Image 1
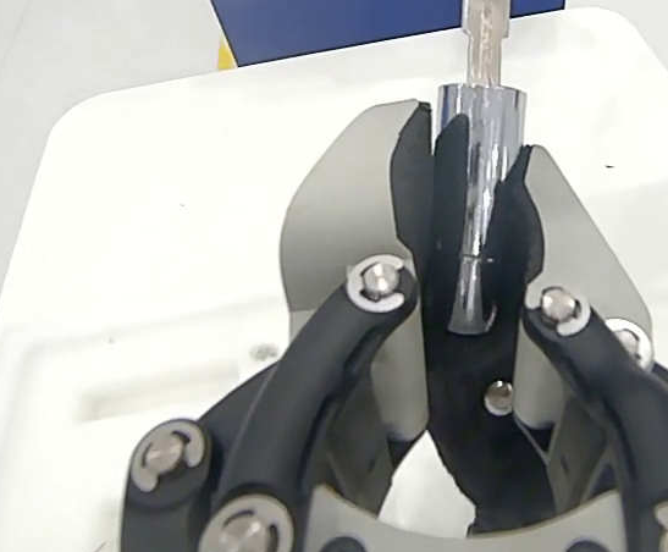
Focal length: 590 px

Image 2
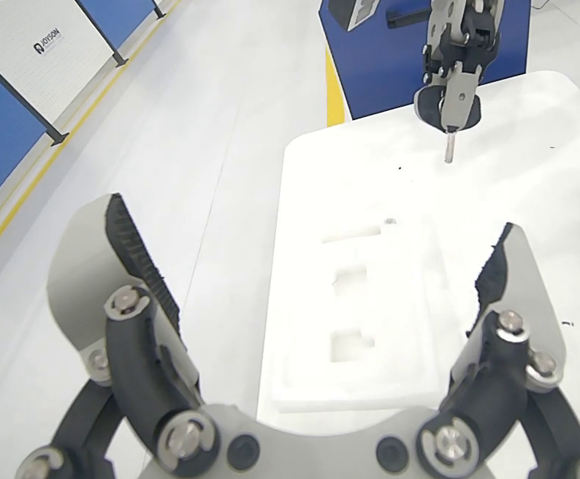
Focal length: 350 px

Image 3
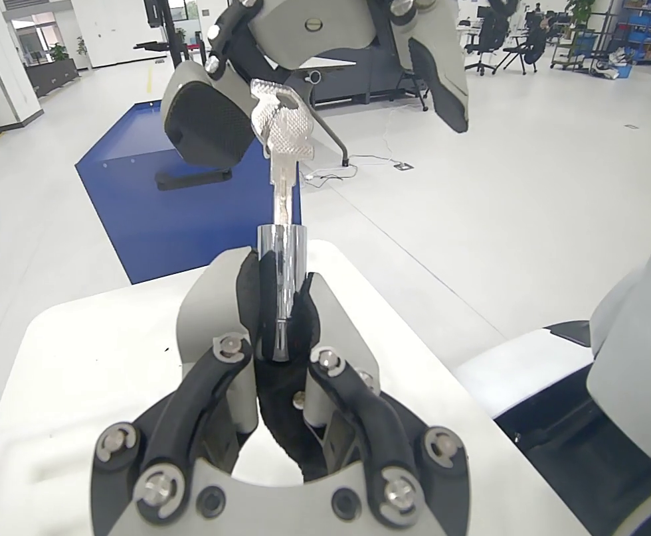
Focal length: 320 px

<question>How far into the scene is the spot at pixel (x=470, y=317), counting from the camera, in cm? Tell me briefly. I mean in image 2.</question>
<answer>Looks like 42.9 cm.</answer>
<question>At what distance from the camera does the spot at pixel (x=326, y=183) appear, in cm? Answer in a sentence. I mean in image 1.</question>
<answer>It's 10.5 cm away.</answer>
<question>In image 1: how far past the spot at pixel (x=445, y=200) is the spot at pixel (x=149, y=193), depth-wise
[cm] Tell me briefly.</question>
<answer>by 43.1 cm</answer>
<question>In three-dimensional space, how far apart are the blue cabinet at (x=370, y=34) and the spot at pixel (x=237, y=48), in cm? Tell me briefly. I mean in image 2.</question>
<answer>Around 267.6 cm.</answer>
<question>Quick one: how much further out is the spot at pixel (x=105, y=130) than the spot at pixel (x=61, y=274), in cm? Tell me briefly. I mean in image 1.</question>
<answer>Just about 9.1 cm.</answer>
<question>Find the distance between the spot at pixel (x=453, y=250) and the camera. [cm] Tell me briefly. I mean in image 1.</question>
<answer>About 11.0 cm from the camera.</answer>
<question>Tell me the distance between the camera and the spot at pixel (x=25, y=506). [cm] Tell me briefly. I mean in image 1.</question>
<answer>38.5 cm or so.</answer>
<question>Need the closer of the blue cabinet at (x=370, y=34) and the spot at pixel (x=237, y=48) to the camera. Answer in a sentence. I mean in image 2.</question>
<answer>The nearer one is the blue cabinet at (x=370, y=34).</answer>
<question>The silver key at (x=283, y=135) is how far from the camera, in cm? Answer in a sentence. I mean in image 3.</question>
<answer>The depth is 11.9 cm.</answer>
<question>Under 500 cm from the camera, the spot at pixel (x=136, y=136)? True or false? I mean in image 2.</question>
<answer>True</answer>
